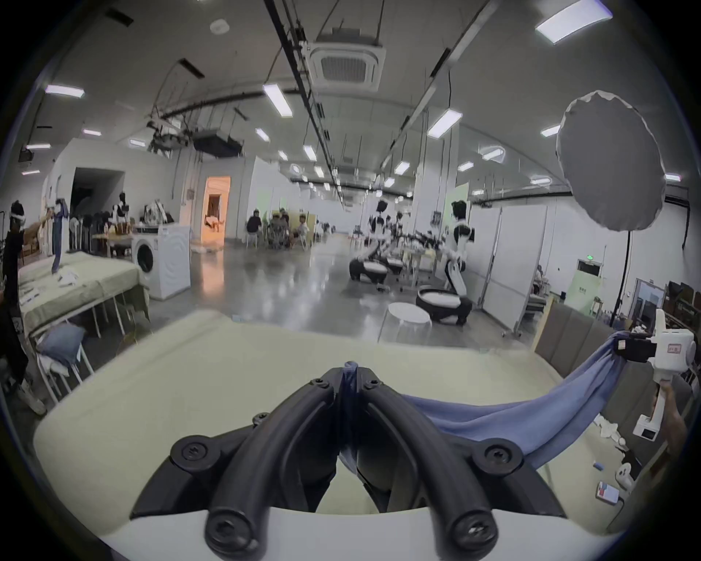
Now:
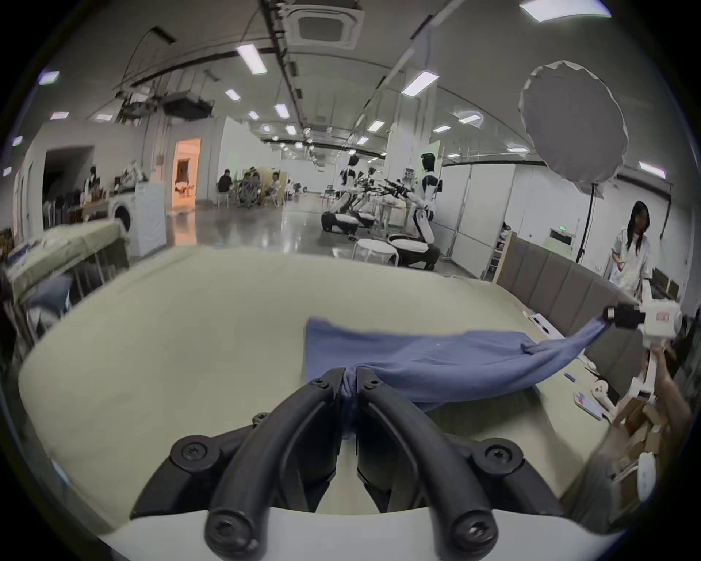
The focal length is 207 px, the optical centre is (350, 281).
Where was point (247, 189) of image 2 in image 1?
[275, 231]
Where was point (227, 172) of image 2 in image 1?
[256, 212]
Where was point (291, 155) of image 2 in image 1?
[320, 195]
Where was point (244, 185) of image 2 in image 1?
[271, 227]
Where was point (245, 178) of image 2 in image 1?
[273, 220]
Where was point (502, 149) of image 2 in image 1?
[526, 182]
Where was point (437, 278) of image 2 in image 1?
[473, 356]
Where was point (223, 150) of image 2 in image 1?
[253, 189]
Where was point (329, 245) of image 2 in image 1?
[356, 297]
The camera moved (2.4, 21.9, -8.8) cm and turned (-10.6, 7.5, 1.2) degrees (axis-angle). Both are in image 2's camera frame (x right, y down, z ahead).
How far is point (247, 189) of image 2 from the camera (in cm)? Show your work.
Match in image 1: (275, 231)
Lens distortion: too large to triangulate
Depth ≈ 528.7 cm
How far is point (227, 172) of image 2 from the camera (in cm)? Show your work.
Match in image 1: (256, 212)
Lens distortion: too large to triangulate
Depth ≈ 501.0 cm
